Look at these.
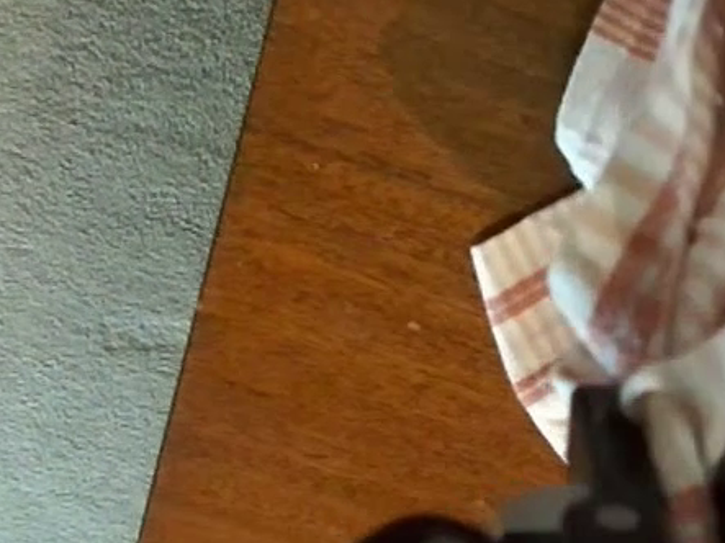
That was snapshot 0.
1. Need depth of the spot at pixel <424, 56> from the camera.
35.2 cm
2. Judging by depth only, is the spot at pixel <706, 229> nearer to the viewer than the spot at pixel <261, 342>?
Yep
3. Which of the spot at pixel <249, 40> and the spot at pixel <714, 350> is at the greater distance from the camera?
The spot at pixel <249, 40>
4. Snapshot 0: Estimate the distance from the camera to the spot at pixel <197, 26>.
114.3 cm
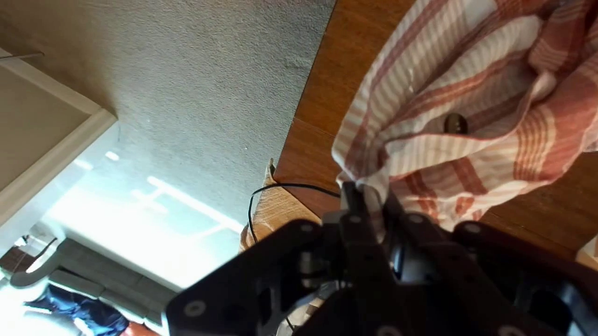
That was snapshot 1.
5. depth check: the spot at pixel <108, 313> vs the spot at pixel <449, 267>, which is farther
The spot at pixel <108, 313>
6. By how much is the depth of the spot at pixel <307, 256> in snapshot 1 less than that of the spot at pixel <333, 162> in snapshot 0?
25.8 cm
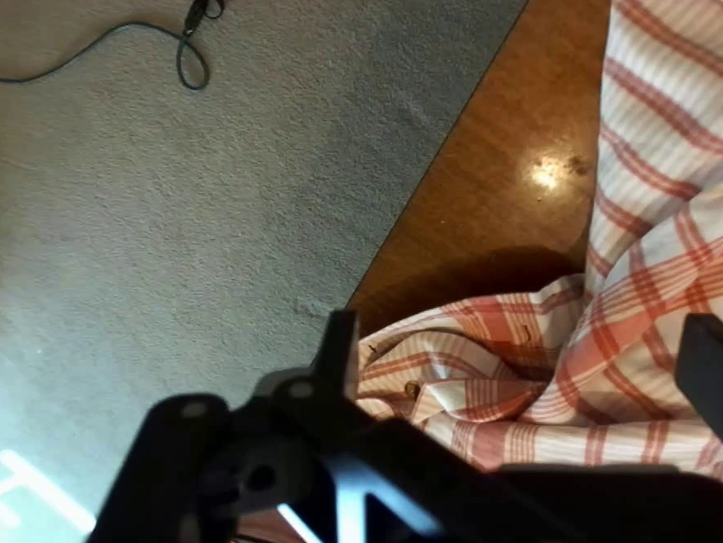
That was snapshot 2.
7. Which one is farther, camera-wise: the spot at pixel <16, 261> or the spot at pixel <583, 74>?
The spot at pixel <16, 261>
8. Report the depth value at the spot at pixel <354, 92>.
115.7 cm
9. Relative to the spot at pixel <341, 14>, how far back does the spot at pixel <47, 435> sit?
104.3 cm
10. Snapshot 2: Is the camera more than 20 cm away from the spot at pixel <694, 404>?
Nope
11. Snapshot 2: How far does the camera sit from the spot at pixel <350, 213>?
127.9 cm
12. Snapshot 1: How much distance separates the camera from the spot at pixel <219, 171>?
200.1 cm
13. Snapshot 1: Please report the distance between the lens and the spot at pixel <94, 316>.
411.1 cm
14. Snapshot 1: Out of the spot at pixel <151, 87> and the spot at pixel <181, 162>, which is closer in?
The spot at pixel <151, 87>
